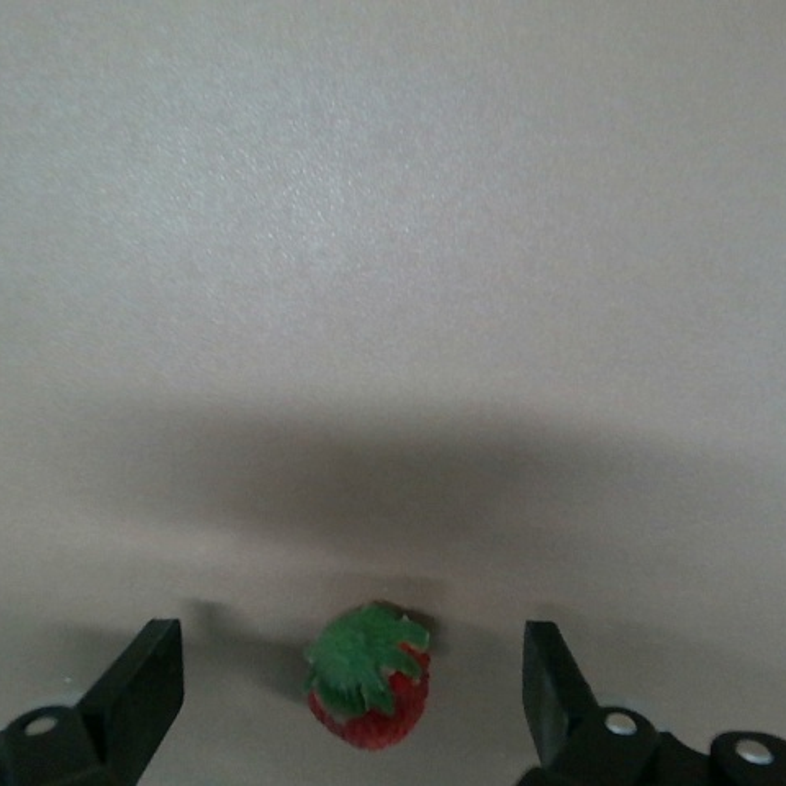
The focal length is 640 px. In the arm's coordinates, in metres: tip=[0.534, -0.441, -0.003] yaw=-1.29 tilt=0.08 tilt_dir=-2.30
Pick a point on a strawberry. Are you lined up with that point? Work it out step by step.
Strawberry: at (367, 678)
Going straight down, the gripper lands at: (353, 640)
Offset right in the picture ≈ 0.004 m
Offset up in the picture ≈ -0.002 m
Picture right, in the arm's axes = (cos(yaw), sin(yaw)) = (cos(-1.29), sin(-1.29)) = (0.277, -0.961)
Picture up, in the arm's axes = (-sin(yaw), cos(yaw)) = (0.961, 0.277)
Move = offset right * picture right + offset up * picture up = 0.004 * (0.277, -0.961) + (-0.002) * (0.961, 0.277) = (-0.001, -0.004) m
Goal = tip + move = (0.534, -0.441) + (-0.001, -0.004) = (0.533, -0.445) m
Length of the move = sqrt((-0.001)^2 + (-0.004)^2) = 0.004 m
Lined up (within 0.02 m)? 0.004 < 0.02, so yes
